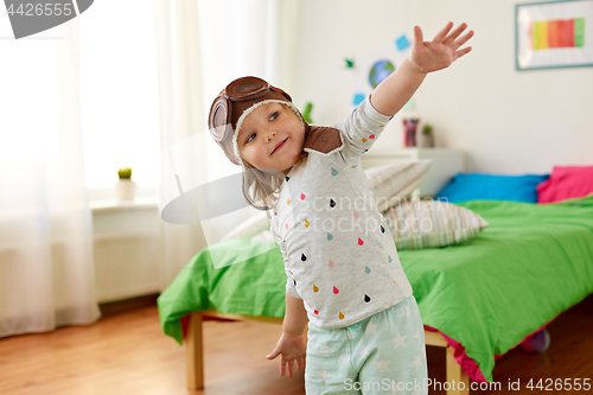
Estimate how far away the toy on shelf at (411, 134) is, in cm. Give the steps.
Endpoints: (410, 118), (410, 146)
Real span ≈ 17.2 cm
Apparent span = 146 - 118 = 28 px
Focal length ≈ 570 px
Distance from the camera = focal length * real span / apparent span = 570 * 17.2 / 28 = 350.1 cm
